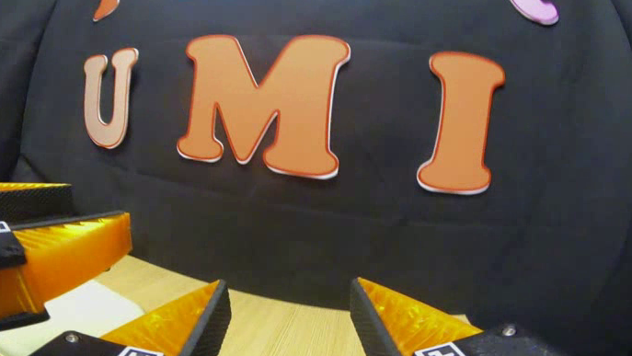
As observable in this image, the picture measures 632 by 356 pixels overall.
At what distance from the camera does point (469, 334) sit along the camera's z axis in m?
0.089

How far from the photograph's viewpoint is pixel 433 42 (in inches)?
19.10

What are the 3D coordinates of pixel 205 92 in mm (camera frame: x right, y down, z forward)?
(-234, -206, 576)

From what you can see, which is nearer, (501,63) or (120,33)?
(501,63)

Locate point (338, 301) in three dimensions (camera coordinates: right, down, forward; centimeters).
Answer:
(5.9, 32.3, 63.0)

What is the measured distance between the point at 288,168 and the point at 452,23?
0.473 meters

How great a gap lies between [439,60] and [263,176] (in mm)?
433

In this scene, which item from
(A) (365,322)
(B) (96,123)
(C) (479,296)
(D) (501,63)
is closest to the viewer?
(A) (365,322)

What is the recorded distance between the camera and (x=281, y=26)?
535mm

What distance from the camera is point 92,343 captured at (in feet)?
0.203

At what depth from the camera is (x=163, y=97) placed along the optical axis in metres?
0.601

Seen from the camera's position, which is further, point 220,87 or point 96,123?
point 96,123

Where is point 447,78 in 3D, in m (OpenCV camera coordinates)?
(0.254, -0.204, 0.491)

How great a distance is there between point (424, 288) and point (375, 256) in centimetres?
15.1

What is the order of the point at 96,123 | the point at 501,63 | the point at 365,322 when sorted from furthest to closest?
the point at 96,123, the point at 501,63, the point at 365,322

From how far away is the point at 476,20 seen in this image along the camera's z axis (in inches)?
18.00

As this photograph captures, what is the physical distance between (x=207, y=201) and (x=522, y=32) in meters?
0.819

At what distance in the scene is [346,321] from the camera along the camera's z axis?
0.606m

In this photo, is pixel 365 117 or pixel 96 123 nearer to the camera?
pixel 365 117

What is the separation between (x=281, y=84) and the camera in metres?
0.544

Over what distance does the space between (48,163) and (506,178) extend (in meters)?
1.311

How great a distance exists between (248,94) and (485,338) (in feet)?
1.895

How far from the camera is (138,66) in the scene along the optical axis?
60.5 centimetres
